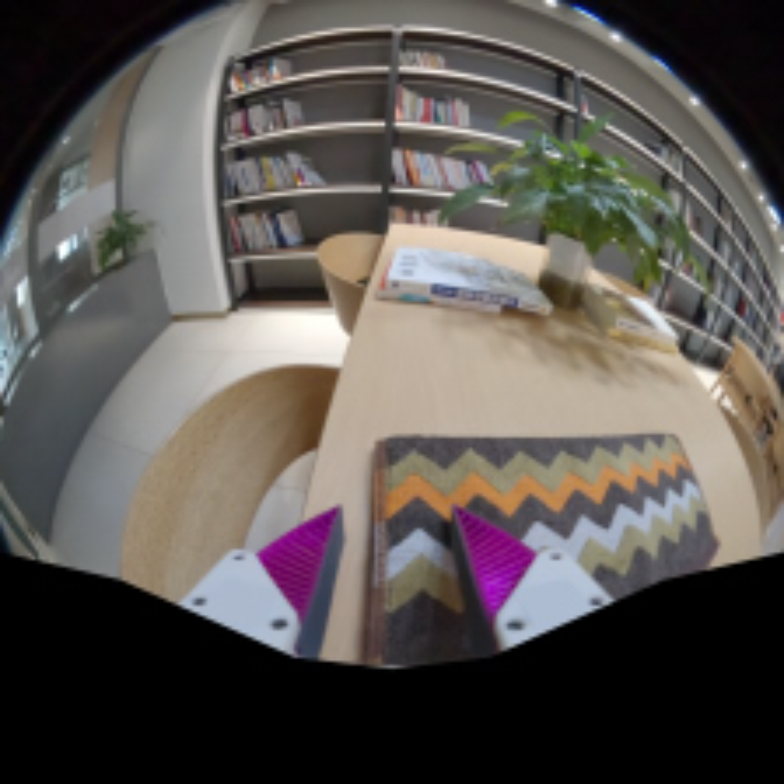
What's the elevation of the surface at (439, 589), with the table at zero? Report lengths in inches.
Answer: 0.6 inches
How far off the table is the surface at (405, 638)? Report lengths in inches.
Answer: 0.6 inches
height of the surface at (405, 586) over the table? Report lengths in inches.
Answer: 0.6 inches
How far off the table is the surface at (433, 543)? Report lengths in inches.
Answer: 0.6 inches
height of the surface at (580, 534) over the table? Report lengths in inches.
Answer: 0.6 inches
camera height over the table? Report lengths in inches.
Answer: 7.9 inches
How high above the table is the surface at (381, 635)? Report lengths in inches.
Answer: 0.6 inches
